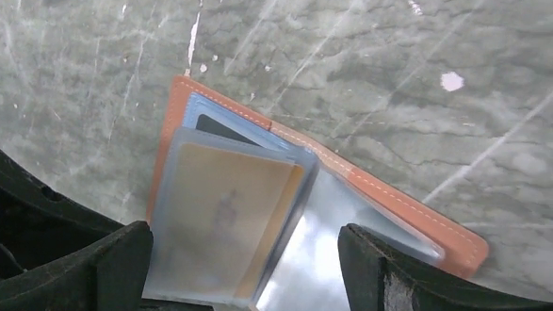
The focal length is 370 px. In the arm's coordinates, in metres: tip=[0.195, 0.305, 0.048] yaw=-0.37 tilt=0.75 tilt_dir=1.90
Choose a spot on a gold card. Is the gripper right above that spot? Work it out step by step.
Gold card: pixel (229, 199)
Spot straight below the gripper: (280, 206)
Offset right in the picture: about -0.017 m
Offset up in the picture: about 0.005 m
Picture right, in the arm's axes = (cos(yaw), sin(yaw)) = (cos(-0.37), sin(-0.37)) = (0.932, -0.362)
Picture up, in the arm's axes = (-sin(yaw), cos(yaw)) = (0.362, 0.932)
Move = offset right * picture right + offset up * picture up = -0.017 * (0.932, -0.362) + 0.005 * (0.362, 0.932) = (-0.014, 0.011) m
Goal = tip + move = (0.195, 0.305) + (-0.014, 0.011) = (0.181, 0.316) m
Length of the move = sqrt((-0.014)^2 + 0.011^2) = 0.018 m
Lined up (within 0.02 m)? 0.018 < 0.02, so yes
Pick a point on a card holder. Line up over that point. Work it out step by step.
Card holder: pixel (438, 241)
Spot straight below the gripper: (280, 206)
Offset right in the picture: about 0.066 m
Offset up in the picture: about -0.007 m
Picture right, in the arm's axes = (cos(yaw), sin(yaw)) = (cos(-0.37), sin(-0.37)) = (0.932, -0.362)
Picture up, in the arm's axes = (-sin(yaw), cos(yaw)) = (0.362, 0.932)
Move = offset right * picture right + offset up * picture up = 0.066 * (0.932, -0.362) + (-0.007) * (0.362, 0.932) = (0.059, -0.030) m
Goal = tip + move = (0.195, 0.305) + (0.059, -0.030) = (0.254, 0.275) m
Length of the move = sqrt(0.059^2 + (-0.030)^2) = 0.066 m
Lined up to begin with (within 0.02 m)? 0.066 >= 0.02, so no
